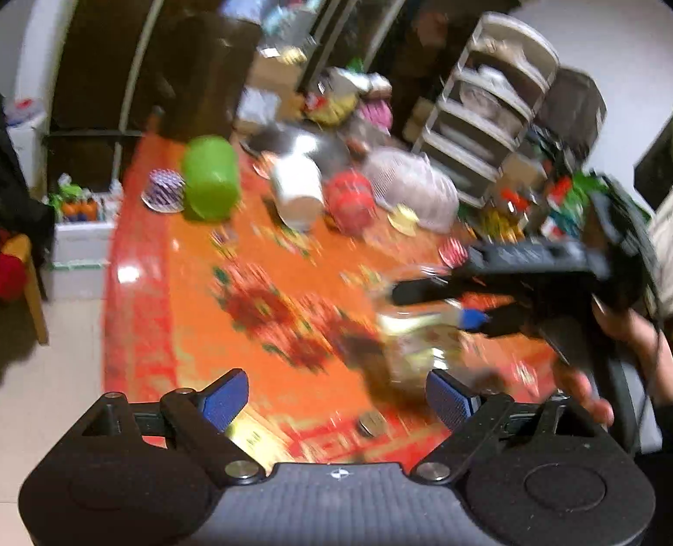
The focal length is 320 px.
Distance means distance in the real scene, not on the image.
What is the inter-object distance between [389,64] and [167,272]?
4.546ft

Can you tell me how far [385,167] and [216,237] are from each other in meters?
0.389

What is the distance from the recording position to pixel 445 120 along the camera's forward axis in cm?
72.4

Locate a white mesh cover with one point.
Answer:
(410, 187)

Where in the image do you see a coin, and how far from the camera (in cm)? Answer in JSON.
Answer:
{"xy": [370, 424], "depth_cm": 20.1}

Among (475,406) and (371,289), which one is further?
(371,289)

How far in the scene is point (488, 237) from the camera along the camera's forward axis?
714 mm

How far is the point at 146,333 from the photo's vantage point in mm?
192

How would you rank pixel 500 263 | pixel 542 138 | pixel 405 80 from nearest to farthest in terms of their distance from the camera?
pixel 500 263
pixel 542 138
pixel 405 80

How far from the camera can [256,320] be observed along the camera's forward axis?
24.7 cm

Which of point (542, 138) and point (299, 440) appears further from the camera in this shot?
point (542, 138)

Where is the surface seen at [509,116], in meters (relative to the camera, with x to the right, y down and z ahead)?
(0.428, -0.403, 0.657)

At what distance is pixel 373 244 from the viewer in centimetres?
44.5

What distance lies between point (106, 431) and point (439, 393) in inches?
4.88

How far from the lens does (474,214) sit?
2.599 feet

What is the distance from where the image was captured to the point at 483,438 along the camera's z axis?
0.066 metres

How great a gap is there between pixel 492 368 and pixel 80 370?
43.01 inches

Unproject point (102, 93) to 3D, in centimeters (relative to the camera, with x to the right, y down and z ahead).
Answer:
(-79.1, -64.0, 75.8)

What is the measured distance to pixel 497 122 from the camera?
675mm
